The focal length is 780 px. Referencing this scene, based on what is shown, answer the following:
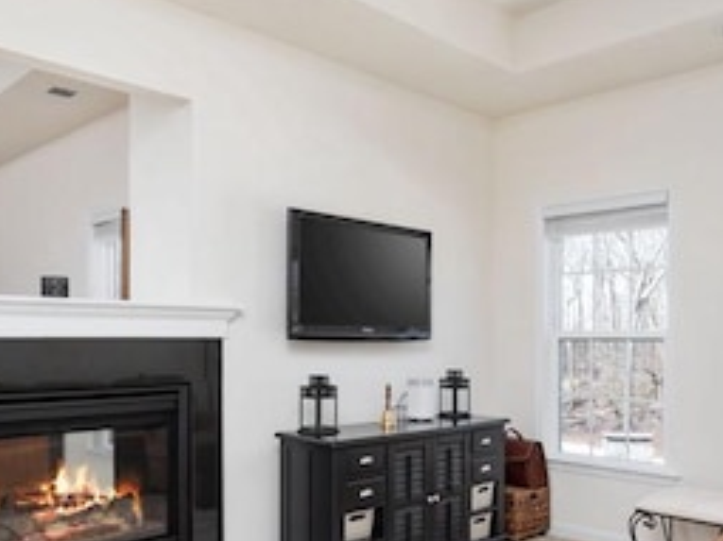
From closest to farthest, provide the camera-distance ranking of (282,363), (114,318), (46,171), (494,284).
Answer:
1. (114,318)
2. (282,363)
3. (494,284)
4. (46,171)

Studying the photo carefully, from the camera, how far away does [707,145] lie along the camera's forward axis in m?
4.17

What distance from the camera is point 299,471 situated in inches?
147

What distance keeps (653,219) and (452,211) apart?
1236mm

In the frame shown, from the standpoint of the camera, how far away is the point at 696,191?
4.19 meters

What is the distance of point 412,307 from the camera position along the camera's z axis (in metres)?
4.52

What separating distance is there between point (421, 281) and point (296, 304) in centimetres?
92

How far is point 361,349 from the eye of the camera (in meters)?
4.38

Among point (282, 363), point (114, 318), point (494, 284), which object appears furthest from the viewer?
point (494, 284)

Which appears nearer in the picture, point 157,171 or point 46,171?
point 157,171

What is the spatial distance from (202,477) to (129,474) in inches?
12.6

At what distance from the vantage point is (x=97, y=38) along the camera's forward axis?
353cm

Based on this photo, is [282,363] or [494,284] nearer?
[282,363]

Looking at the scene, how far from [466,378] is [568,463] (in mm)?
825

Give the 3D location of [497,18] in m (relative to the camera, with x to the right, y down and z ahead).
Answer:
(0.76, -1.35, 4.39)

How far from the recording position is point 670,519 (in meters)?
3.89

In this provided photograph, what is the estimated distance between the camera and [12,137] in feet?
19.7

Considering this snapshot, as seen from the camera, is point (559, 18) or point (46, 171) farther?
point (46, 171)

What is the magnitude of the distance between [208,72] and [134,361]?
141 cm

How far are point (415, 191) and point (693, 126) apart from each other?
5.28 ft

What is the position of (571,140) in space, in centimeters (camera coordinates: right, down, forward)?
(131, -79, 484)

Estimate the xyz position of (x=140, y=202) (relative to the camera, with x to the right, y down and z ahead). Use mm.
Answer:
(-1082, -315, 4087)

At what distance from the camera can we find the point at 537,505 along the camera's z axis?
15.0 ft
